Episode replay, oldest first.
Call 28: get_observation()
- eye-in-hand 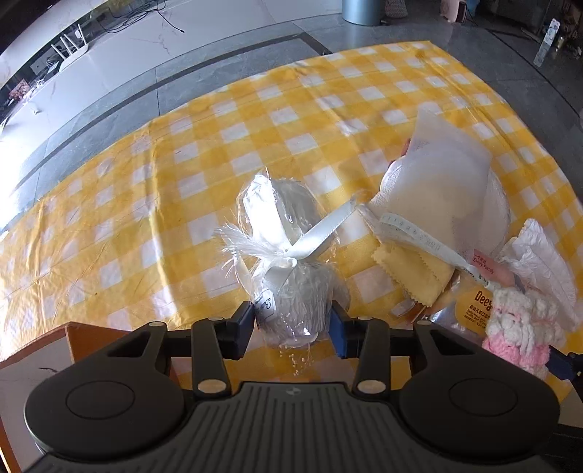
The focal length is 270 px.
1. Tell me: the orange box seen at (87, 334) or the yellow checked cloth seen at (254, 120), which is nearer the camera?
The orange box
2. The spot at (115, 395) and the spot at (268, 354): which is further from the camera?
The spot at (268, 354)
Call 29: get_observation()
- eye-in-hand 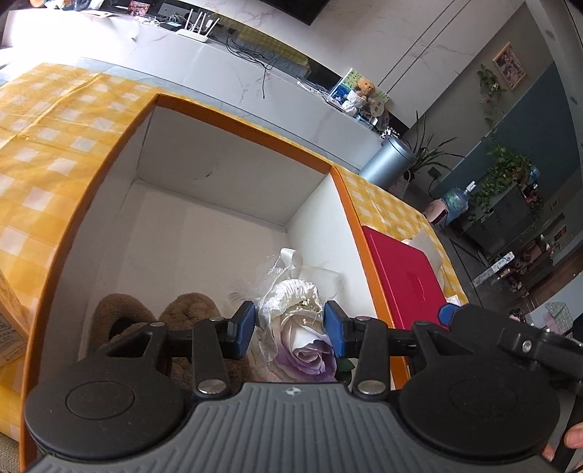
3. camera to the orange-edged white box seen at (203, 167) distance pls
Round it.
11 inches
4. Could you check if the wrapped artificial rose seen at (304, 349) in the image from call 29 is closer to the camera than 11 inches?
Yes
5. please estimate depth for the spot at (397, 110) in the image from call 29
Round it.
71 inches
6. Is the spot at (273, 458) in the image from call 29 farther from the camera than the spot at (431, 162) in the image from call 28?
No
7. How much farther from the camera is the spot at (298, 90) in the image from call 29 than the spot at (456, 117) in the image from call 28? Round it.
46 inches
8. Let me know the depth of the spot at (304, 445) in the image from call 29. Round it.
2 inches
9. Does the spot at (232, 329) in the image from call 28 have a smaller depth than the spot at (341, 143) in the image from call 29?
Yes
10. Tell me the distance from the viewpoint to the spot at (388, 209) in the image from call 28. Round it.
8 inches
